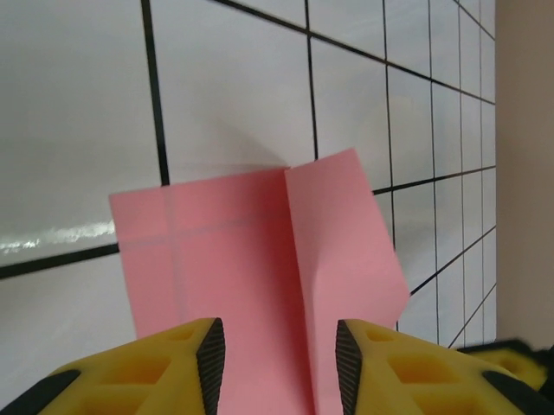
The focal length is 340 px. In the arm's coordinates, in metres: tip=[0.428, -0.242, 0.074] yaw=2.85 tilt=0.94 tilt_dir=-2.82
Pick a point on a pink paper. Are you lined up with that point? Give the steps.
Pink paper: pixel (260, 260)
Where the gripper would land if it went straight down: (164, 298)
Error right in the image ≈ 0.052 m
Error up in the image ≈ 0.009 m
Image right, in the arm's axes = (cos(yaw), sin(yaw)) = (cos(2.85), sin(2.85)) = (-0.958, 0.287)
Image up, in the arm's axes = (-sin(yaw), cos(yaw)) = (-0.287, -0.958)
Move = error right × image right + error up × image up = 0.052 × (-0.958, 0.287) + 0.009 × (-0.287, -0.958) = (-0.052, 0.006) m
Goal = tip + move = (0.428, -0.242) + (-0.052, 0.006) = (0.376, -0.236) m
Distance to move = √((-0.052)² + 0.006²) = 0.052 m
Lined up (within 0.02 m)? 0.052 ≥ 0.02, so no
